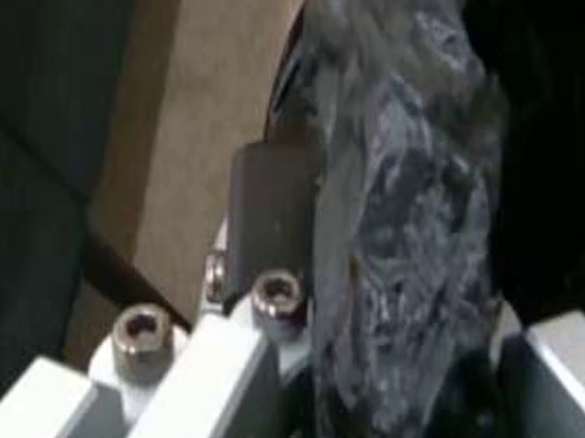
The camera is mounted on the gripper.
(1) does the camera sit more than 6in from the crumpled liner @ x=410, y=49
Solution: No.
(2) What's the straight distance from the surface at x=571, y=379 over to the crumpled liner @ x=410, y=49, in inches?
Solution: Somewhere around 1.3in.
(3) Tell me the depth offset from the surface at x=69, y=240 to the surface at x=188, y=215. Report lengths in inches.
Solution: by 9.7in
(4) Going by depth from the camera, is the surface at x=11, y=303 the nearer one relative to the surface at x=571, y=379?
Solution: No.
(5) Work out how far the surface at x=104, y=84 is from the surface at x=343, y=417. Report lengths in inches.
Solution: Somewhere around 15.8in.
